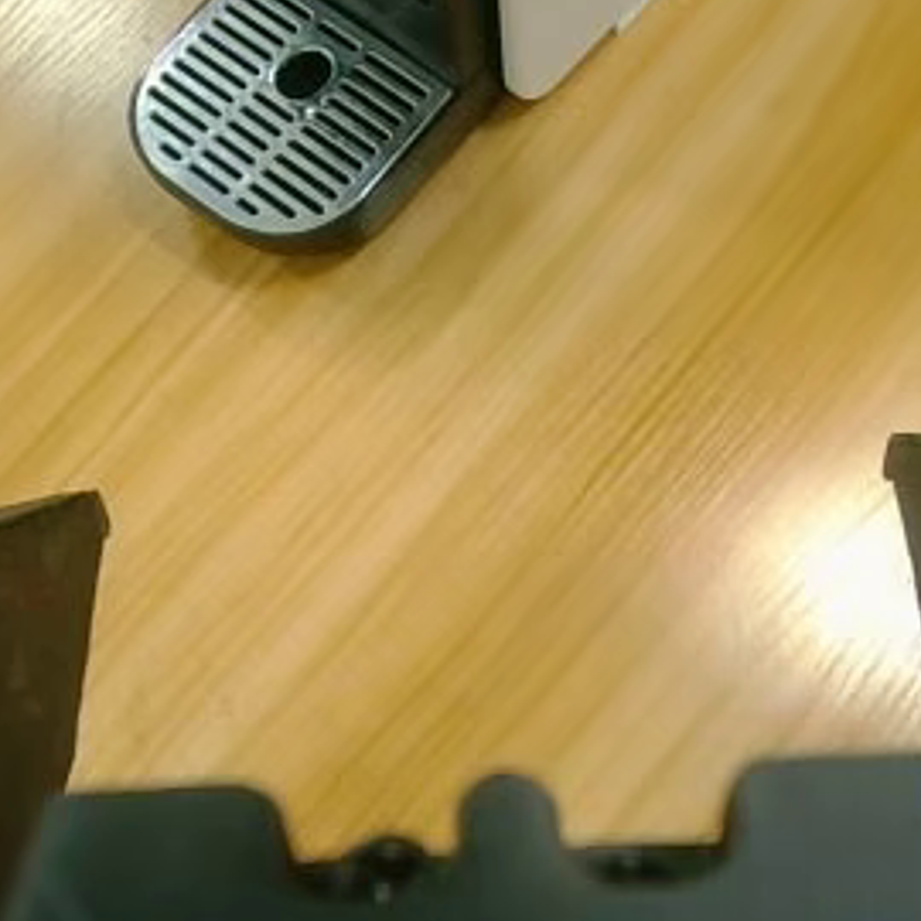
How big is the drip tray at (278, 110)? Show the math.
True size ~ 7.5 cm
Edge pixels: (206, 211), (347, 18)
Size in the image = sqrt((347 - 206)**2 + (211 - 18)**2) = 239 px
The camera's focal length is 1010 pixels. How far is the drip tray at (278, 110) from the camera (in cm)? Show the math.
Depth = focal length * true size / size in the image = 1010 * 7.5 / 239 = 31.7 cm
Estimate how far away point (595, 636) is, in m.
0.288
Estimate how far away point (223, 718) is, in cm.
28.8
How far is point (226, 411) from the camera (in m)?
0.309
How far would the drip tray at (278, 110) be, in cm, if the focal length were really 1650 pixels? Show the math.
Depth = focal length * true size / size in the image = 1650 * 7.5 / 239 = 51.8 cm
